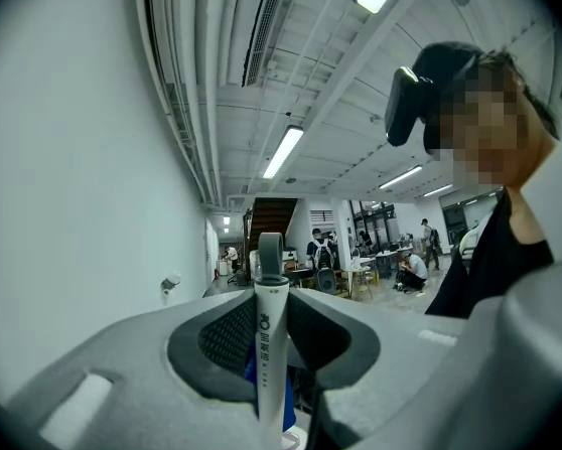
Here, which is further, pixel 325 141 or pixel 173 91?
pixel 325 141

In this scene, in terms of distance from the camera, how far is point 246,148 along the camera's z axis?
7.310 ft

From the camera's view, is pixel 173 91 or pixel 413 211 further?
pixel 413 211

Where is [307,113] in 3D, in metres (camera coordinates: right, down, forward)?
(0.356, -1.414, 1.648)

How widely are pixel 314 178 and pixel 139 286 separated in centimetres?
357.0

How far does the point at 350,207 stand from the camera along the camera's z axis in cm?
525.5

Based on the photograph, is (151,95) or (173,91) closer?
(151,95)

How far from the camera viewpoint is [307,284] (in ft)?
11.577

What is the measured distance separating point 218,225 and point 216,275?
180.0 cm

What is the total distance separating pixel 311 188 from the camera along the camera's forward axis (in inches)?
162.88

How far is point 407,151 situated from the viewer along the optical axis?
2.530 meters

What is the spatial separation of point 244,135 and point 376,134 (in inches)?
84.64

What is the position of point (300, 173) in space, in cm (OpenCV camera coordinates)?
(45.2, -116.2, 333.1)

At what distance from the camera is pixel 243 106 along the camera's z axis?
1.440 metres

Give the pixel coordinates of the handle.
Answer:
(270, 347)

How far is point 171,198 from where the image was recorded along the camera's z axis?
1552 millimetres

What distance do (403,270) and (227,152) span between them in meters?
4.837

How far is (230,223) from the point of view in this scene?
4490 mm
